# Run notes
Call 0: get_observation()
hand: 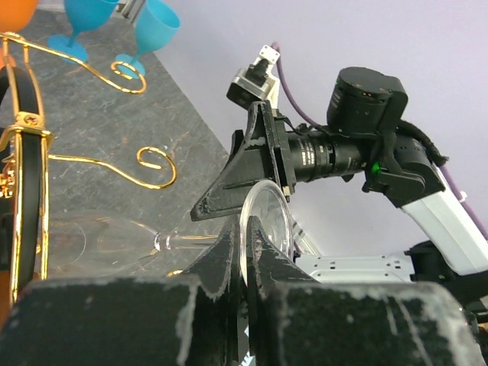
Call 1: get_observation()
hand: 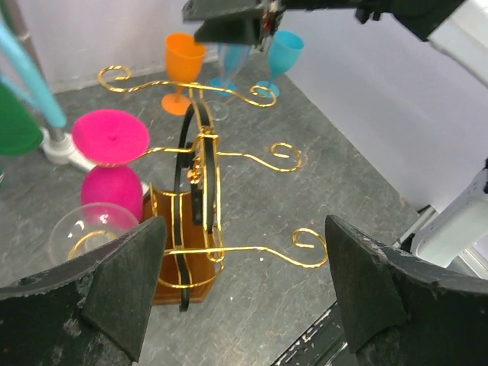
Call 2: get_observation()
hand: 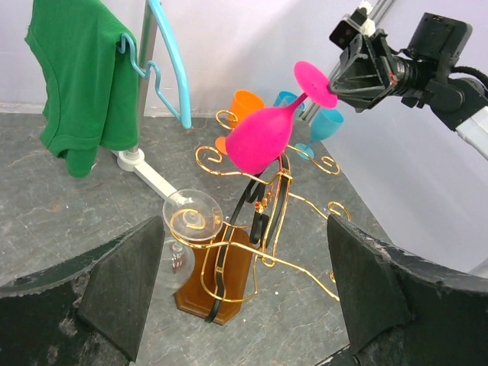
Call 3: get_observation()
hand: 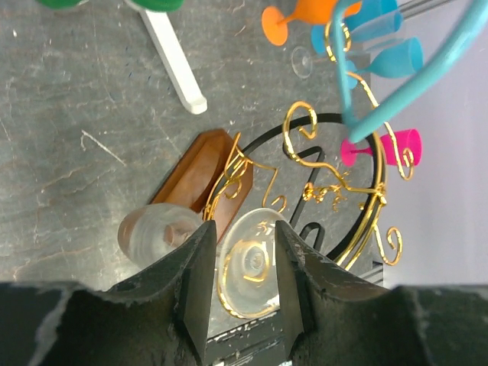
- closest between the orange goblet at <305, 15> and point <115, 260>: Point <115, 260>
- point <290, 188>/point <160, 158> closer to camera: Point <160, 158>
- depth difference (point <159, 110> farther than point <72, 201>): 2.9in
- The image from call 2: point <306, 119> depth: 45.8in
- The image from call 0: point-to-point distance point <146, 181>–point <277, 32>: 18.1in
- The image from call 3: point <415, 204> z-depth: 32.1in
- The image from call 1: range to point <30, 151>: 15.1in
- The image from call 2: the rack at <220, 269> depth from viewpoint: 22.7in
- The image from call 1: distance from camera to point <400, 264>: 3.3in
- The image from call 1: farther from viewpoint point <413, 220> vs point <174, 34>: Point <413, 220>
